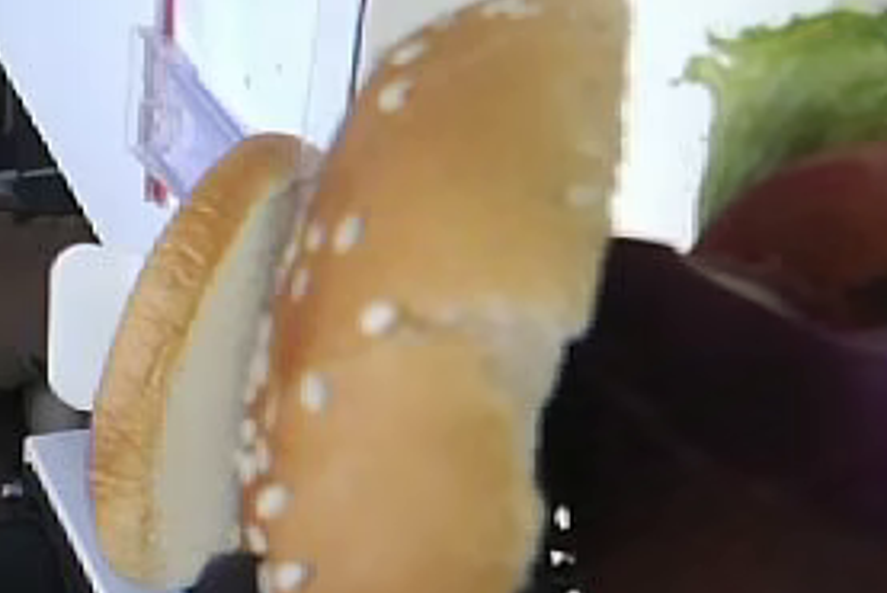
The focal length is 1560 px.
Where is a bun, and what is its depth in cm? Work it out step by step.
Pixel: (168, 399)
Opposite edges: (142, 582), (232, 153)
Size in pixels = √((232 - 142)² + (582 - 153)²) = 438 px
True size ≈ 7.7 cm
Depth = focal length × true size / size in pixels = 1560 × 7.7 / 438 = 27.4 cm
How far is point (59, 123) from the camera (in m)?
0.564
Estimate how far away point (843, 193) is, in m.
0.151
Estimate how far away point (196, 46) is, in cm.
42.0
